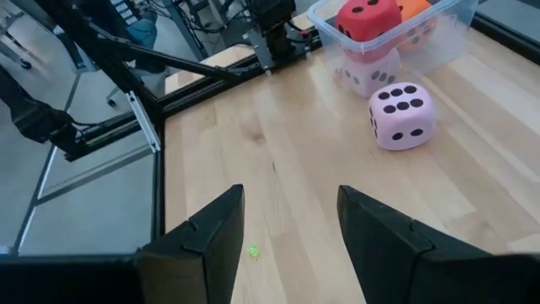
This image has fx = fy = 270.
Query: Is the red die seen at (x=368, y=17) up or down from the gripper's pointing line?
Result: up
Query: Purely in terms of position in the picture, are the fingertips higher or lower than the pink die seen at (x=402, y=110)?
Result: lower
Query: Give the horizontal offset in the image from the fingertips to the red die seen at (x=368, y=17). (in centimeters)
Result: 14.0 centimeters to the right
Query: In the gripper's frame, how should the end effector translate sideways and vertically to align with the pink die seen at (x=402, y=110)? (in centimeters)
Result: 18.4 centimeters to the right / 3.0 centimeters down
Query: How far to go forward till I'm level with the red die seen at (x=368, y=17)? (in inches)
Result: approximately 14.2 inches
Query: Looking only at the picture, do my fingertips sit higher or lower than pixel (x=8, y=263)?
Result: higher
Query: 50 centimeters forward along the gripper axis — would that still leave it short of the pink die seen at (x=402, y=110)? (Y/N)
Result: N
